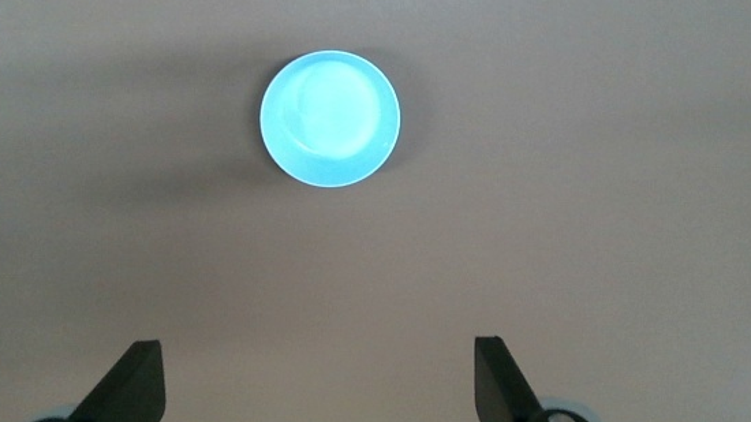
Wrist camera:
In this image, is the blue bowl seen at x=331, y=108 less than 0.2 m from the tips of the fingers? Reply YES or NO.

NO

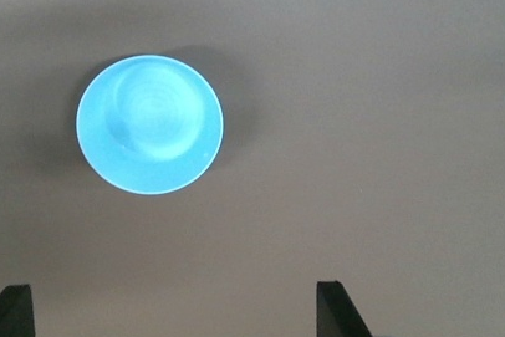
In this image, is the blue bowl seen at x=149, y=115 less than 0.15 m from the tips of the fingers? Reply YES or NO.

NO

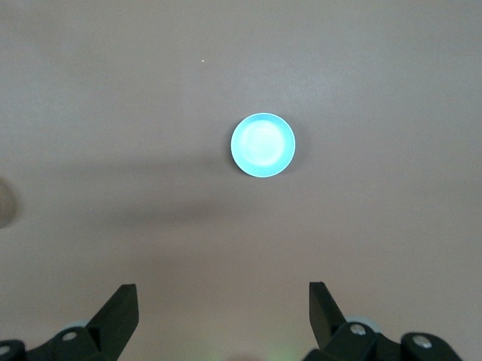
In this image, is the blue bowl seen at x=263, y=138 less than 0.2 m from the tips of the fingers? Reply YES or NO.

NO

